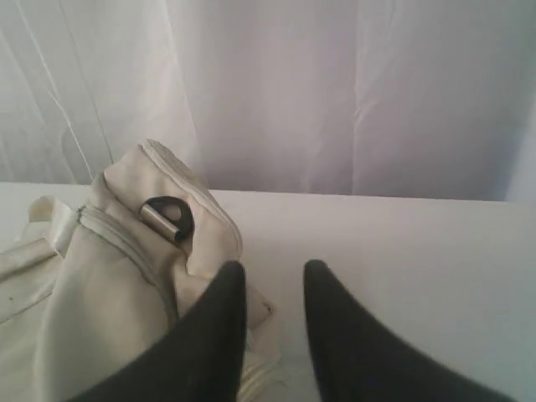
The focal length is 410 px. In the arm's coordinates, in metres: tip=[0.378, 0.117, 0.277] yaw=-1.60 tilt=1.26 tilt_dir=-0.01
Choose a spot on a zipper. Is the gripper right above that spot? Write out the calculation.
Zipper: pixel (99, 222)
Spot straight below the gripper: below the image
Gap right in the image ≈ -0.131 m
Gap up in the image ≈ 0.155 m
Image right, in the arm's axes = (cos(yaw), sin(yaw)) = (cos(-1.60), sin(-1.60)) = (-0.029, -1.000)
Image up, in the arm's axes = (-sin(yaw), cos(yaw)) = (1.000, -0.029)
Move = gap right × image right + gap up × image up = -0.131 × (-0.029, -1.000) + 0.155 × (1.000, -0.029) = (0.159, 0.127) m
New position = tip + move = (0.378, 0.117) + (0.159, 0.127) = (0.537, 0.244) m
Length of the move = √(0.159² + 0.127²) = 0.203 m
Lined up (within 0.02 m)? 0.203 ≥ 0.02, so no
